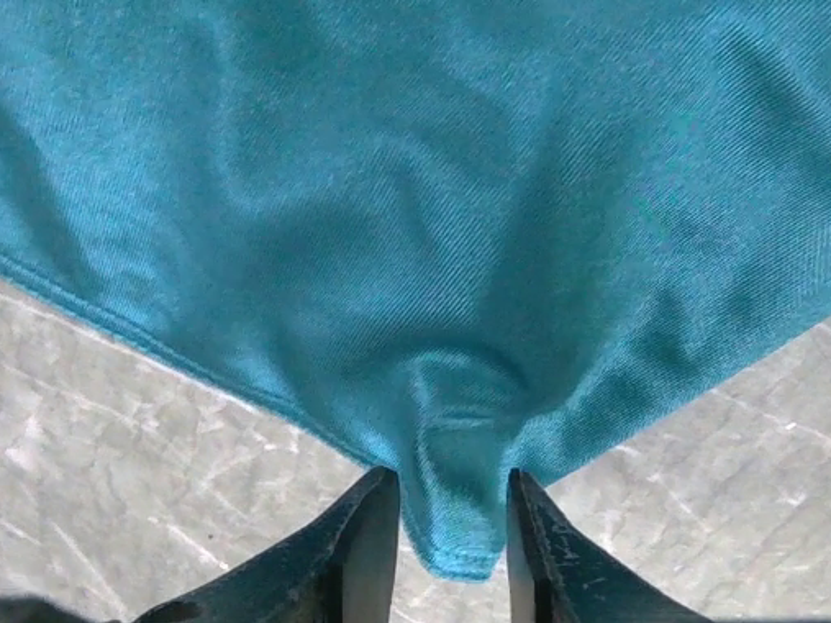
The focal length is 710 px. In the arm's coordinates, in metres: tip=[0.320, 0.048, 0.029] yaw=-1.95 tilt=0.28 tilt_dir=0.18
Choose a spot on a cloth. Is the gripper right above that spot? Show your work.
Cloth: at (459, 220)
Spot straight below the gripper: (460, 446)
Error right in the image ≈ -0.001 m
Error up in the image ≈ 0.050 m
Image right, in the arm's axes = (cos(yaw), sin(yaw)) = (cos(-1.95), sin(-1.95)) = (-0.370, -0.929)
Image up, in the arm's axes = (-sin(yaw), cos(yaw)) = (0.929, -0.370)
Move = error right × image right + error up × image up = -0.001 × (-0.370, -0.929) + 0.050 × (0.929, -0.370) = (0.047, -0.018) m
Goal = tip + move = (0.320, 0.048) + (0.047, -0.018) = (0.367, 0.030) m
Distance to move = √(0.047² + (-0.018)²) = 0.050 m
Lined up (within 0.02 m)? 0.050 ≥ 0.02, so no
